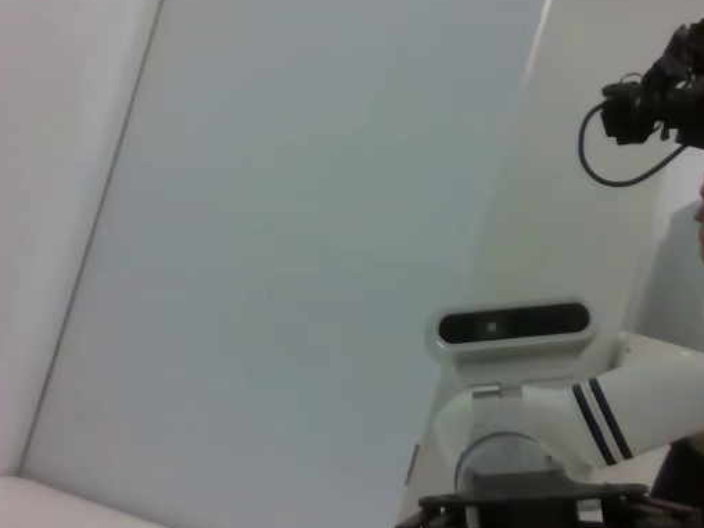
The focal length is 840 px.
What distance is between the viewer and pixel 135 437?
33.00 inches

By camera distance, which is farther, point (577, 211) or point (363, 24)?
point (577, 211)

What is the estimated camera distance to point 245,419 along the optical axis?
0.83 metres

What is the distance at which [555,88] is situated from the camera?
170.4 cm

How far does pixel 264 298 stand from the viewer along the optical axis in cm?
83.4

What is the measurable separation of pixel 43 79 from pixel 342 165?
28.2 cm

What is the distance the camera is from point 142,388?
841 millimetres

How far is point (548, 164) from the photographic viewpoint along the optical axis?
1665mm

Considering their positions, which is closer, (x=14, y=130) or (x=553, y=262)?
(x=14, y=130)

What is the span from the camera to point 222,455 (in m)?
0.83

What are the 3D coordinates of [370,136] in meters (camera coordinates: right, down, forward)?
(0.018, -0.126, 0.832)

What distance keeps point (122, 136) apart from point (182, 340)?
0.21m

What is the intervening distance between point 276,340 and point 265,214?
0.413 ft

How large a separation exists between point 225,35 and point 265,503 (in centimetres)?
46.6

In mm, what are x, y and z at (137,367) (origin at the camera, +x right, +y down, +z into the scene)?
(-213, 104, 842)

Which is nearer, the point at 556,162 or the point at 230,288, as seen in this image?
the point at 230,288

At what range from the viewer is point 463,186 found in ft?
2.69

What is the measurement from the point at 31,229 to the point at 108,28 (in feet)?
0.65

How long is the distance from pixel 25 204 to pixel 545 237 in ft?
3.74

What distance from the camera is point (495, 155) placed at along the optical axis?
32.25 inches

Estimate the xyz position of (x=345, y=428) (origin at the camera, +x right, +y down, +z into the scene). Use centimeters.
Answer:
(-0.6, 16.1, 81.9)
